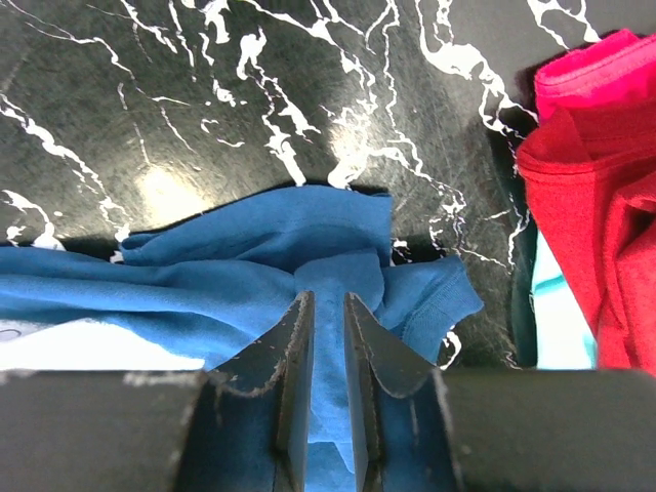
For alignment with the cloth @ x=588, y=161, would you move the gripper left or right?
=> right
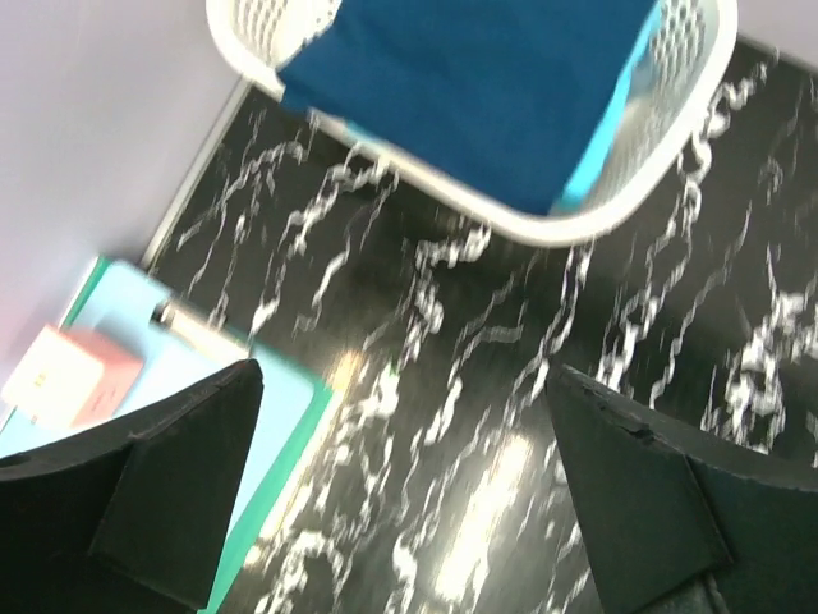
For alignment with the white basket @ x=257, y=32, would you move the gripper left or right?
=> left
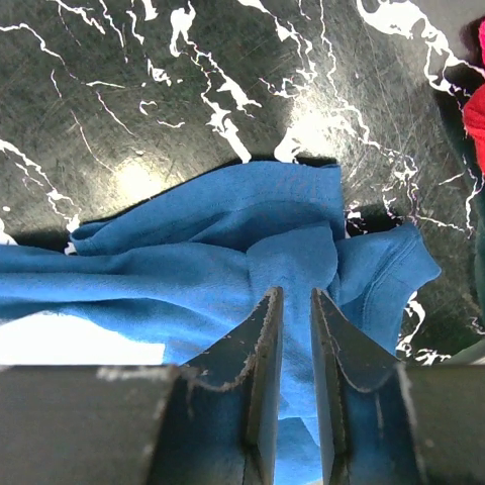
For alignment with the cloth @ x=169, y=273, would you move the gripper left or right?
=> left
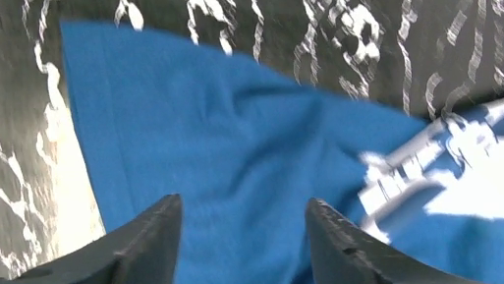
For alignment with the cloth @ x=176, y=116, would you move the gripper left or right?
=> left
